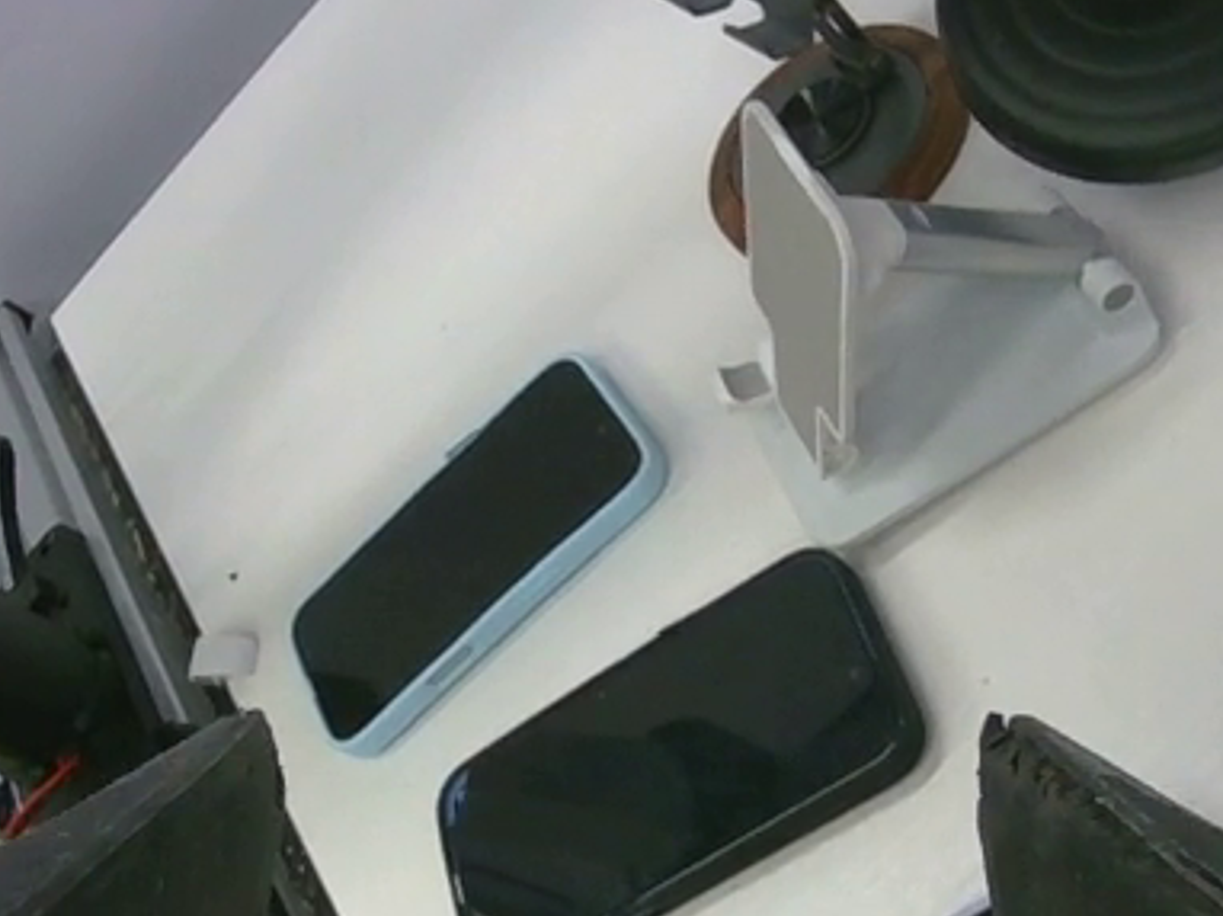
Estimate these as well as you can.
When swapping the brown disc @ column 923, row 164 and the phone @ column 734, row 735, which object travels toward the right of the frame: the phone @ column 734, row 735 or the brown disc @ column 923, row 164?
the phone
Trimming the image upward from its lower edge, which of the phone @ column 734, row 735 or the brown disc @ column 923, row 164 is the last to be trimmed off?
the brown disc
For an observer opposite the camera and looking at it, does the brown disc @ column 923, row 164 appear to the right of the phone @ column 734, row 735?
no
